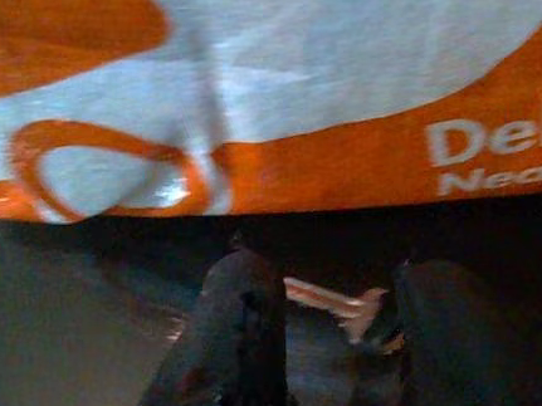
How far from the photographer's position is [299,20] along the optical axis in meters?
0.09

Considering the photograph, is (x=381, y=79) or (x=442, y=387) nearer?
(x=442, y=387)

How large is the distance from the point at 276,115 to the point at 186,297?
0.248 feet

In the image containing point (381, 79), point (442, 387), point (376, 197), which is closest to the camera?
point (442, 387)

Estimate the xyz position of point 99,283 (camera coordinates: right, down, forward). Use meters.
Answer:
(-0.056, 0.027, 0.168)

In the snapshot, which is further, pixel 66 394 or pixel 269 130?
pixel 66 394

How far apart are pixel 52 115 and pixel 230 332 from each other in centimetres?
7.6

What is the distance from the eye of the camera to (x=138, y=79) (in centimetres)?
10.7

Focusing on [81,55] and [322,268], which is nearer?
[81,55]

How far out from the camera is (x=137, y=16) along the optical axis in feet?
0.32

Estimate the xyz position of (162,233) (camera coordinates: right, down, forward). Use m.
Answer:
(-0.037, 0.011, 0.175)

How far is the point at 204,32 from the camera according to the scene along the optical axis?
97 mm

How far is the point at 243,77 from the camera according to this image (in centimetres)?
10.5

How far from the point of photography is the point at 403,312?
91 millimetres

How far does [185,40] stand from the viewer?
0.10 metres

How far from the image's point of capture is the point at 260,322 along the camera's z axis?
0.07 metres

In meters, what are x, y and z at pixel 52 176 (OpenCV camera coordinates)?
(-0.057, -0.007, 0.137)

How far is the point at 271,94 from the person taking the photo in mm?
109

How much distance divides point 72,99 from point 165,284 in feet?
0.24

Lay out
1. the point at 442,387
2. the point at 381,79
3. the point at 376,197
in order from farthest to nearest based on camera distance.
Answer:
the point at 376,197, the point at 381,79, the point at 442,387

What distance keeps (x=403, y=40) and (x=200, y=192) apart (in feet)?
0.22

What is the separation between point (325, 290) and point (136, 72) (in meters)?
0.09
